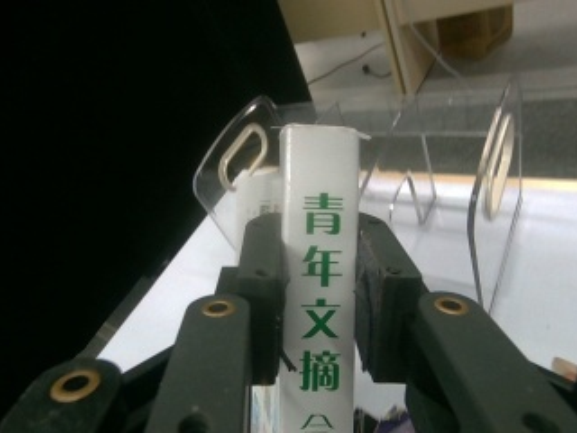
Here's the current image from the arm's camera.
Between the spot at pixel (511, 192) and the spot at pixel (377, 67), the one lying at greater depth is the spot at pixel (377, 67).
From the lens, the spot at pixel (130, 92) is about 125 cm away.
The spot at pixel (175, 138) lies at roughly 142 cm from the camera.
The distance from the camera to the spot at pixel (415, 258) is 37 cm.
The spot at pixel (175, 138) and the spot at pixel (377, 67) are 118 cm apart.
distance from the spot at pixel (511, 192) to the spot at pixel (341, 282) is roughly 30 cm
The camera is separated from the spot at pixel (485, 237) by 25 cm.
